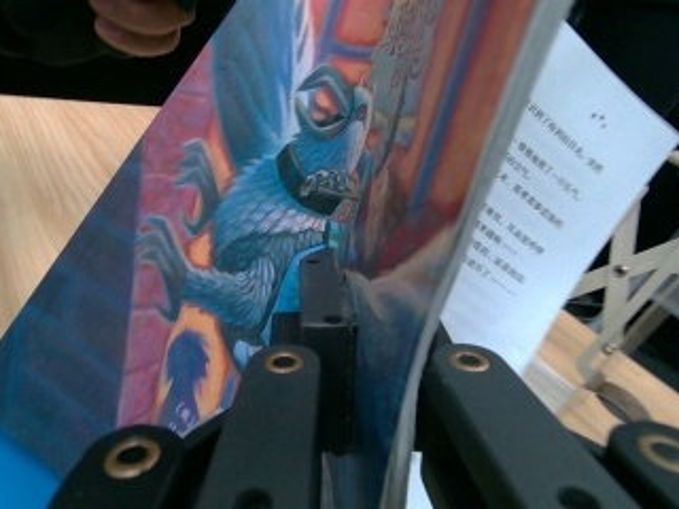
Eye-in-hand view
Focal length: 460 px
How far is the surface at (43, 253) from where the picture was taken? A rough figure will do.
29 centimetres
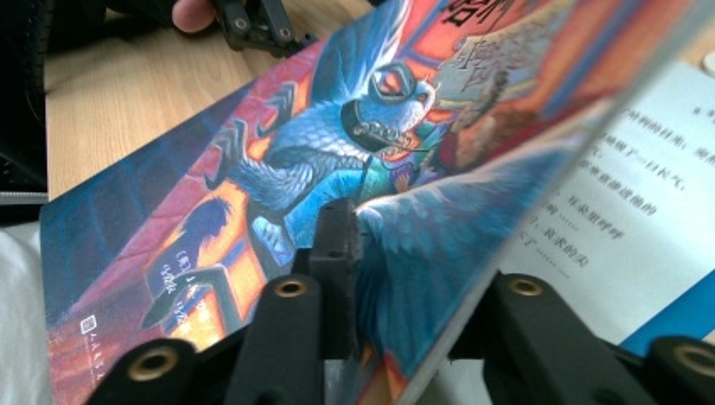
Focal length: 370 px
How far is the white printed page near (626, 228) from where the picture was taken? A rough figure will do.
15 centimetres
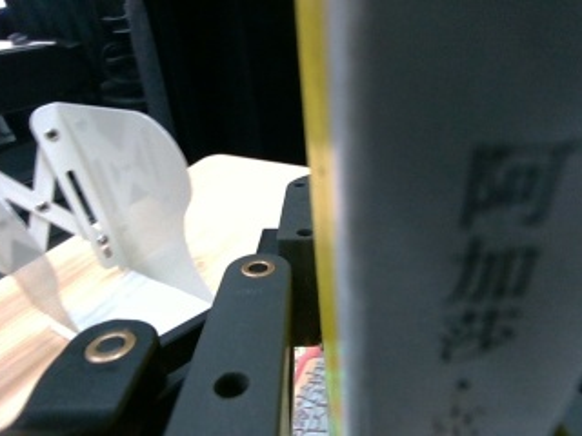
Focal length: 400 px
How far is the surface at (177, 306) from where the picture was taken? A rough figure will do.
36 centimetres
